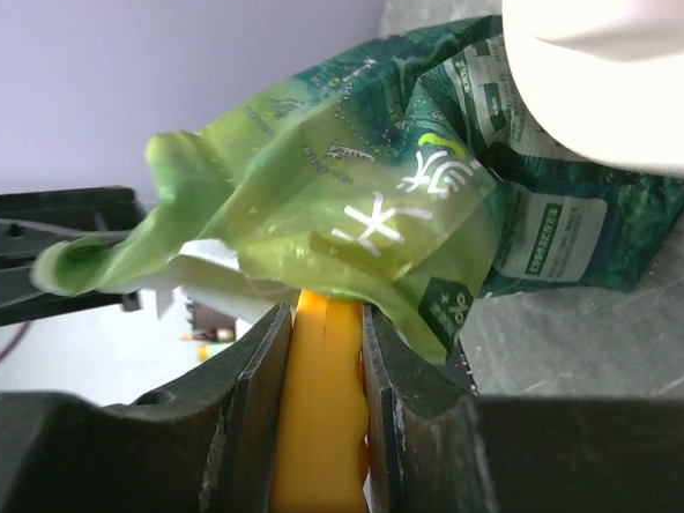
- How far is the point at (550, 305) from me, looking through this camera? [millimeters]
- 274 millimeters.
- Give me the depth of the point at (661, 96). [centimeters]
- 8.2 centimeters.
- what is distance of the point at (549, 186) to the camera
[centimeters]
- 17.6 centimeters.
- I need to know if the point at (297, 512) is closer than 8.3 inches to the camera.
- Yes.
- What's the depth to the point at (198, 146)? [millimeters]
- 233 millimeters.
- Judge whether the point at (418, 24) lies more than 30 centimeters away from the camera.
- Yes.
